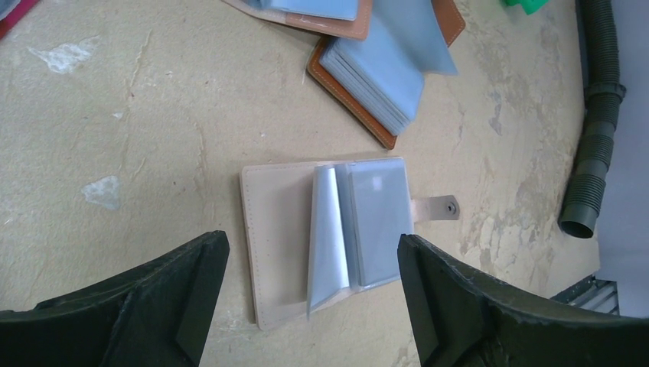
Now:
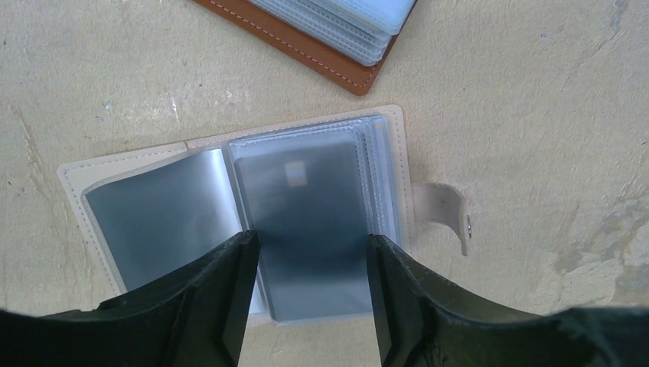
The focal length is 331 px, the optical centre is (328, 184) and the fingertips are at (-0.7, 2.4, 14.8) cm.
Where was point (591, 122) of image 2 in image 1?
[460, 176]
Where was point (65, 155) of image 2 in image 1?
[225, 164]
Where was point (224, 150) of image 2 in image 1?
[338, 168]
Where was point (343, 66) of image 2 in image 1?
[384, 133]
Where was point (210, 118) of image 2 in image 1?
[320, 151]
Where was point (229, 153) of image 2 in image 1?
[344, 169]
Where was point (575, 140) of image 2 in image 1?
[457, 184]
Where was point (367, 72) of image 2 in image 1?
[392, 138]
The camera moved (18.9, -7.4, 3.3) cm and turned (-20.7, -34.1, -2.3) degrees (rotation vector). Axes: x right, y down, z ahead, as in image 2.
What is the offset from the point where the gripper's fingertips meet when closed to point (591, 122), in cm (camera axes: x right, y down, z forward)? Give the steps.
Match in image 1: (460, 176)
Lens distortion: small
Without the rotation = (460, 176) rotated by (20.7, 34.1, 2.3) degrees = (867, 9)
Parallax in x = 867 − 591 = 276 px
Pixels from centre = 867 − 328 = 539 px
Depth = (focal length × move right − pixels from centre × move ahead) ÷ parallax = (331 × 18.9 − 539 × 3.3) ÷ 276 = (6255.9 − 1778.7) ÷ 276 = 4477.2 ÷ 276 = 16.2 cm
Right of the camera = (x − centre x) × depth ÷ focal length = (591 − 328) × 16.2 ÷ 331 = 12.9 cm
Down from the camera = (y − centre y) × depth ÷ focal length = (122 − 184) × 16.2 ÷ 331 = -3.0 cm
Offset = (right, down, depth) − fingertips = (12.9, -3.0, 16.2) − (-0.7, 2.4, 14.8) = (13.6, -5.4, 1.4) cm
Between the fingers? no
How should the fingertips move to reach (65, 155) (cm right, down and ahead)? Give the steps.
Match in image 1: (225, 164)
Lens distortion: small
Without the rotation = (225, 164) rotated by (20.7, 34.1, 2.3) degrees = (434, 32)
Parallax in x = 434 − 65 = 369 px
Pixels from centre = 434 − 328 = 106 px
Depth = (focal length × move right − pixels from centre × move ahead) ÷ parallax = (331 × 18.9 − 106 × 3.3) ÷ 369 = (6255.9 − 349.8) ÷ 369 = 5906.1 ÷ 369 = 16.0 cm
Right of the camera ≈ -12.9 cm
Down from the camera ≈ -1.4 cm
Offset = (right, down, depth) − fingertips = (-12.9, -1.4, 16.0) − (-0.7, 2.4, 14.8) = (-12.2, -3.8, 1.2) cm
Between the fingers? no
